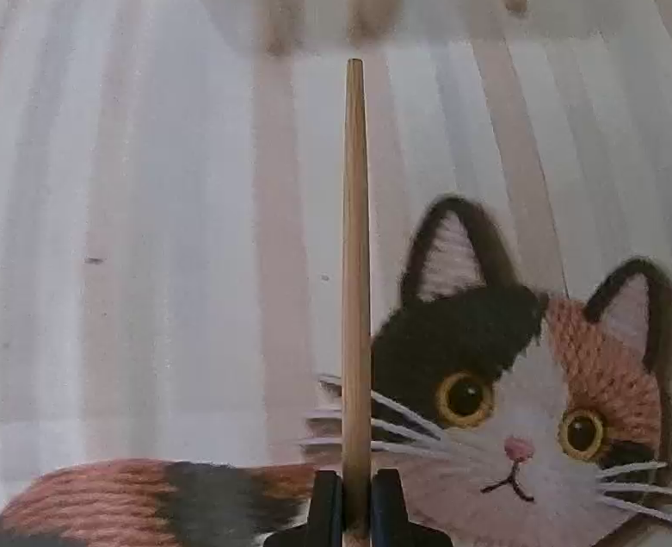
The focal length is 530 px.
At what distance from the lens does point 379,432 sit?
142mm

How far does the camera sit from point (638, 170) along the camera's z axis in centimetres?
16.2

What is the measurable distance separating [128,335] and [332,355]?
0.065 metres

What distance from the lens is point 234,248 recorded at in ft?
0.532

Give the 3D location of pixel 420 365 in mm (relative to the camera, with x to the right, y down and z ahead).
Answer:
(24, 26, 147)

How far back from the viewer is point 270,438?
0.144 metres

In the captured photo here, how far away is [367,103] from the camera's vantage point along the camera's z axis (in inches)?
6.87

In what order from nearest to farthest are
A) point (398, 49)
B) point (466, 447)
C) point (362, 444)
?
point (362, 444)
point (466, 447)
point (398, 49)

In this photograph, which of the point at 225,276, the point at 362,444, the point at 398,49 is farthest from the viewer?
the point at 398,49

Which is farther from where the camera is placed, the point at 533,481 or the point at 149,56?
the point at 149,56

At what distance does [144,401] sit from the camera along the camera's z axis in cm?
15.0

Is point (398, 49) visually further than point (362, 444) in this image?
Yes

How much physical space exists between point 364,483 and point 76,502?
0.099m

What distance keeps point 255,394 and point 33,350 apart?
0.082 metres

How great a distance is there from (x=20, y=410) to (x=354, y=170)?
135mm

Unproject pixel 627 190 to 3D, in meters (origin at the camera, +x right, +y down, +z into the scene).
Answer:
(0.099, -0.031, 0.160)

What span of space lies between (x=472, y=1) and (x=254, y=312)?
0.147 meters

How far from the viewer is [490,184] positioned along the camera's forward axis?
163 millimetres

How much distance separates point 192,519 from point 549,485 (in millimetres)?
106

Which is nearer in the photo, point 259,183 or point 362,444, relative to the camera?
point 362,444

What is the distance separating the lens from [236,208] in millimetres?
166

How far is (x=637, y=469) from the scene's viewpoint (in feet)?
0.435

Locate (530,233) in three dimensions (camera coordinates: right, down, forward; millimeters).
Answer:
(61, -14, 157)
